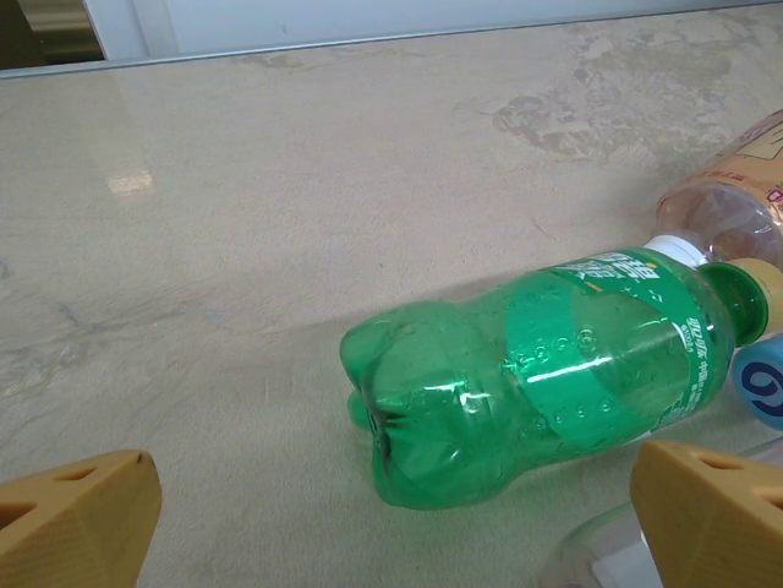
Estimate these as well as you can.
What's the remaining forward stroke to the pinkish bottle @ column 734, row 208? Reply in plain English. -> I'd say 12.1 cm.
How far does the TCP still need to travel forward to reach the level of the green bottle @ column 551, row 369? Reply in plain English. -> Still 3.9 cm.
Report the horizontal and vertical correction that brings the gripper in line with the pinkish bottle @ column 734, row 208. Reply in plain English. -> 14.1 cm to the right and 1.7 cm up to line up with the pinkish bottle @ column 734, row 208.
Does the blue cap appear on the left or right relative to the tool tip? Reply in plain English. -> Looks like right.
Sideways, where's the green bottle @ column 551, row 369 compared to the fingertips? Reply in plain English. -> Close to 4.4 cm to the right.
